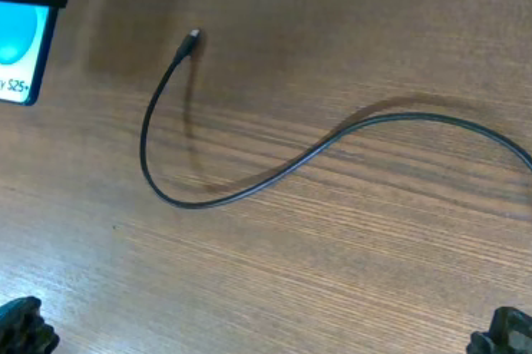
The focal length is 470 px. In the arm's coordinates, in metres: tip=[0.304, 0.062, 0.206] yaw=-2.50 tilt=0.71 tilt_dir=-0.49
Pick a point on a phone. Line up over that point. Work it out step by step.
Phone: at (19, 23)
Where the gripper would land: (387, 277)
Offset right in the image: about -0.259 m
Offset up in the image: about 0.186 m
Image right, in the arm's axes = (cos(yaw), sin(yaw)) = (cos(-2.50), sin(-2.50)) = (-0.801, -0.598)
Image up, in the arm's axes = (-sin(yaw), cos(yaw)) = (0.598, -0.801)
Move = offset right * image right + offset up * image up = -0.259 * (-0.801, -0.598) + 0.186 * (0.598, -0.801) = (0.319, 0.006) m
Goal = tip + move = (0.304, 0.062) + (0.319, 0.006) = (0.623, 0.068) m
Length of the move = sqrt(0.319^2 + 0.006^2) = 0.319 m
Lined up already (within 0.02 m)? 0.319 >= 0.02, so no
